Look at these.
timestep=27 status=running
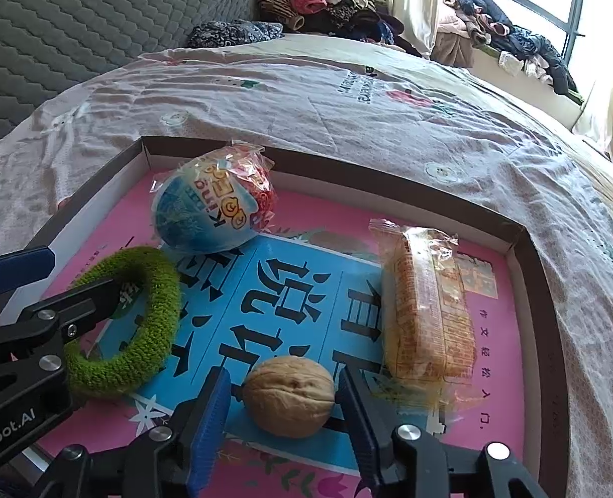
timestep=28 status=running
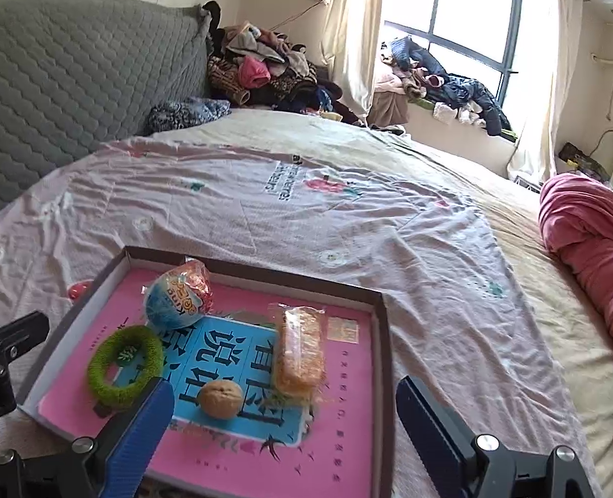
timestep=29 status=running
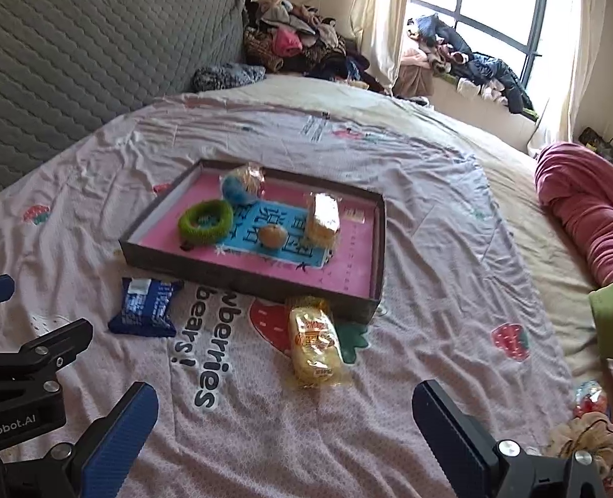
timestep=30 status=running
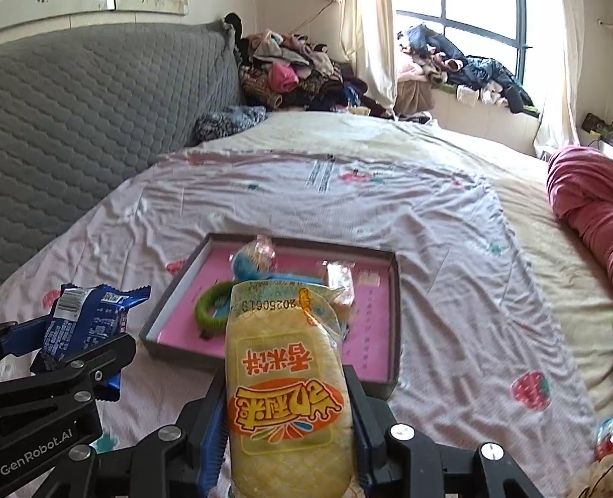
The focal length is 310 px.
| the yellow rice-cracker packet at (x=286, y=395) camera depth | 8.6 centimetres. |
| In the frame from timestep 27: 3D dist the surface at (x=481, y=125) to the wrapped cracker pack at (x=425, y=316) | 44.7 centimetres. |
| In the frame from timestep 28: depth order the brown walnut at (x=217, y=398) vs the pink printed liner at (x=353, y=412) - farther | The pink printed liner. |
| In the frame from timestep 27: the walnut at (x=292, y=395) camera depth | 9.6 centimetres. |
